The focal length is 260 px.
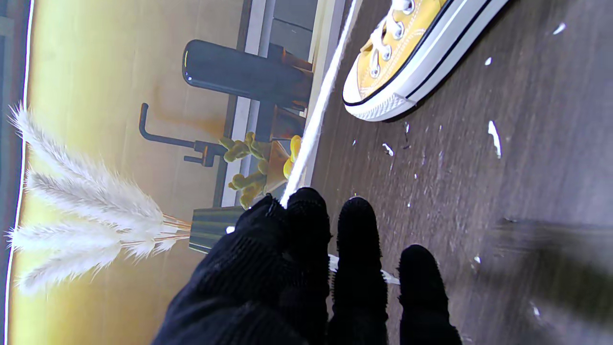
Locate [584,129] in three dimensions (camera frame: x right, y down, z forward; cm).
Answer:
(11.3, -2.2, 10.1)

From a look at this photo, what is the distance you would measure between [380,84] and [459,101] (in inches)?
2.40

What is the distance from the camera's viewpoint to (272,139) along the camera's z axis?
527mm

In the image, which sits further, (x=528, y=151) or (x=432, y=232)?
(x=432, y=232)

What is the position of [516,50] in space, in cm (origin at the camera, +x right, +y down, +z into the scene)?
(11.3, -7.0, 13.4)

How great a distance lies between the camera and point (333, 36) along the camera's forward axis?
49.5cm

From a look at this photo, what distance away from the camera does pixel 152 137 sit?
0.492 m

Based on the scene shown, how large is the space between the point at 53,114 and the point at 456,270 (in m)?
0.635

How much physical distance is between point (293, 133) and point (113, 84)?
34.2 centimetres

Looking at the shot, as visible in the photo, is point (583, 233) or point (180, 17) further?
point (180, 17)

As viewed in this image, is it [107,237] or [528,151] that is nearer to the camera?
[528,151]

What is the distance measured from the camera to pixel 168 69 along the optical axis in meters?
0.483

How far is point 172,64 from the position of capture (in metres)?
0.483

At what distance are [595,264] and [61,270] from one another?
2.263 feet

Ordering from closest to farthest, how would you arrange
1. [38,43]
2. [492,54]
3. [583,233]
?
[583,233], [492,54], [38,43]

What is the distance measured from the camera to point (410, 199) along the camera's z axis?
7.85 inches

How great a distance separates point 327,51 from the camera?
0.531 m

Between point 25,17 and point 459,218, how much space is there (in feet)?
2.272

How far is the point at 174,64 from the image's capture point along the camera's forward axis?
484 millimetres

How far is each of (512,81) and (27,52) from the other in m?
0.671

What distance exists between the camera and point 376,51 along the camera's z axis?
0.677 ft

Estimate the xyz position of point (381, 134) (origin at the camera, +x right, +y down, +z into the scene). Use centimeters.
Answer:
(8.3, -5.0, 25.6)

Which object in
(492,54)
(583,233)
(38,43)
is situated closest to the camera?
(583,233)
